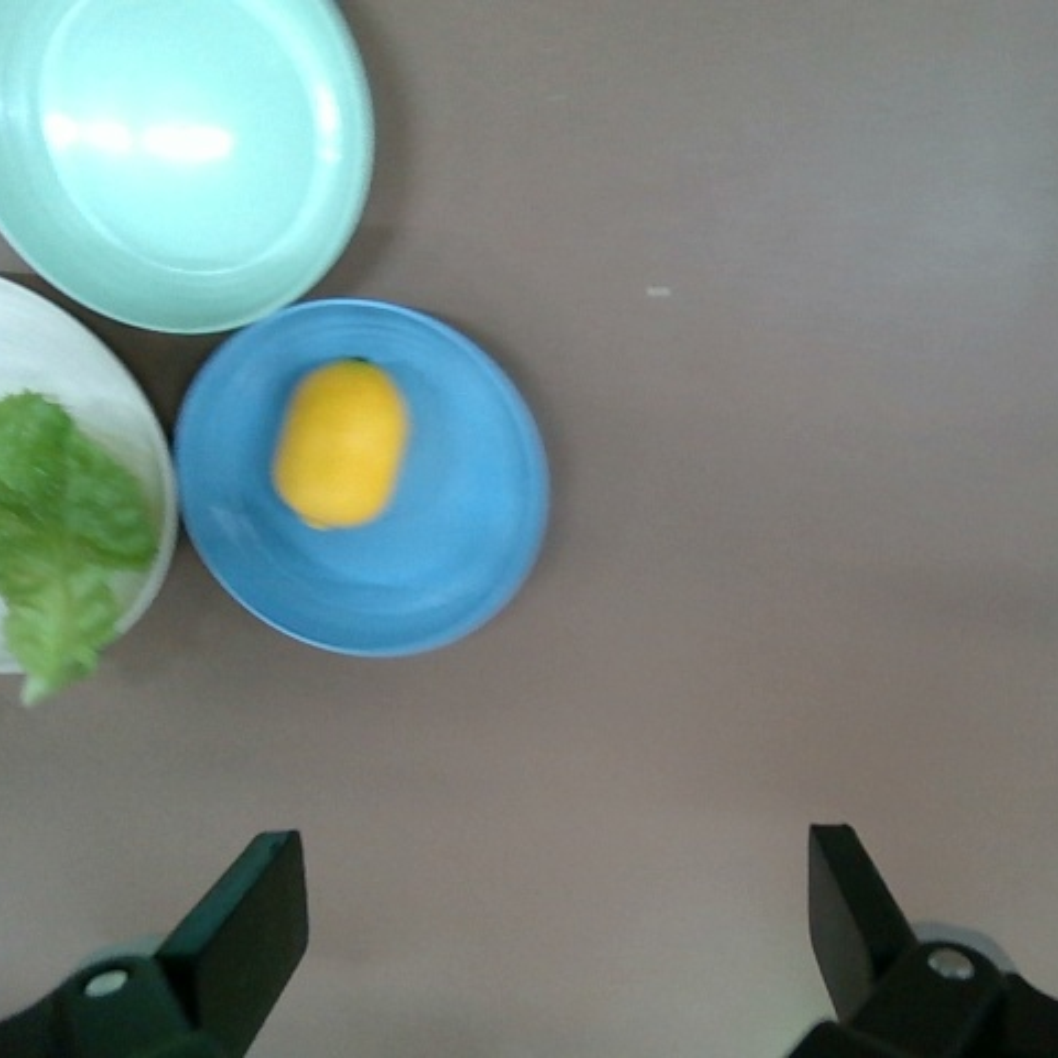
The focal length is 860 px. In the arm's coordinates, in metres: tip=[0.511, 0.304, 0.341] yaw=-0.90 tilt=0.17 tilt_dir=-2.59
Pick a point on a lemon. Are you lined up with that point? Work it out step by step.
Lemon: at (340, 441)
Where the gripper would land: (599, 474)
Offset right in the picture: about -0.123 m
Offset up in the picture: about 0.031 m
Picture right, in the arm's axes = (cos(yaw), sin(yaw)) = (cos(-0.90), sin(-0.90)) = (0.622, -0.783)
Picture up, in the arm's axes = (-sin(yaw), cos(yaw)) = (0.783, 0.622)
Move = offset right * picture right + offset up * picture up = -0.123 * (0.622, -0.783) + 0.031 * (0.783, 0.622) = (-0.052, 0.116) m
Goal = tip + move = (0.511, 0.304) + (-0.052, 0.116) = (0.459, 0.420) m
Distance to move = sqrt((-0.052)^2 + 0.116^2) = 0.127 m
Lined up (within 0.02 m)? 0.127 >= 0.02, so no
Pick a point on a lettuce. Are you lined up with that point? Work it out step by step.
Lettuce: at (36, 532)
Where the gripper would land: (599, 474)
Offset right in the picture: about -0.291 m
Offset up in the picture: about -0.016 m
Picture right, in the arm's axes = (cos(yaw), sin(yaw)) = (cos(-0.90), sin(-0.90)) = (0.622, -0.783)
Picture up, in the arm's axes = (-sin(yaw), cos(yaw)) = (0.783, 0.622)
Move = offset right * picture right + offset up * picture up = -0.291 * (0.622, -0.783) + (-0.016) * (0.783, 0.622) = (-0.194, 0.218) m
Goal = tip + move = (0.511, 0.304) + (-0.194, 0.218) = (0.317, 0.522) m
Distance to move = sqrt((-0.194)^2 + 0.218^2) = 0.292 m
Lined up (within 0.02 m)? 0.292 >= 0.02, so no
